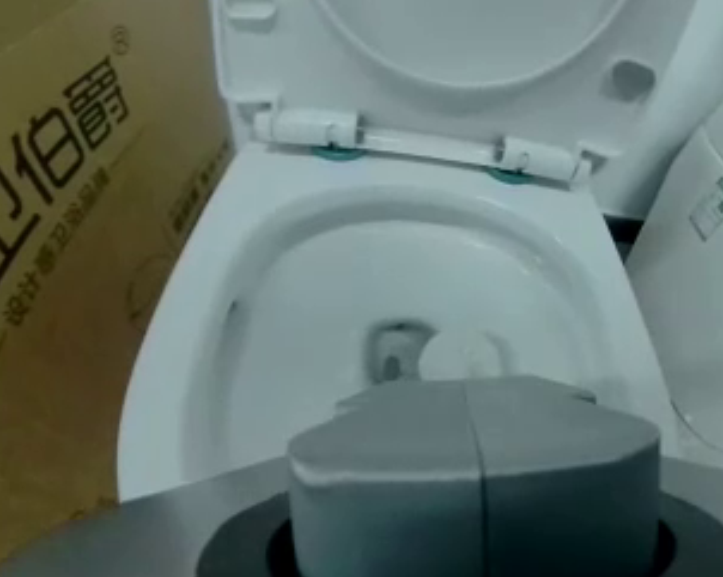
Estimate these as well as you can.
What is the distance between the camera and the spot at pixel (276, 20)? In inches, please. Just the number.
9.0
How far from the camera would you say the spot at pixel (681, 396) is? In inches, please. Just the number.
20.2
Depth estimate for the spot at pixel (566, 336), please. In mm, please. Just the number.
274
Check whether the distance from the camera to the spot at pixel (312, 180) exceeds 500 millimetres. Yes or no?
no
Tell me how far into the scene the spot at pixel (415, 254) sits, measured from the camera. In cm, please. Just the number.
37.1
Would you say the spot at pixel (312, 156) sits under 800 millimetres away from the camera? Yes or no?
yes
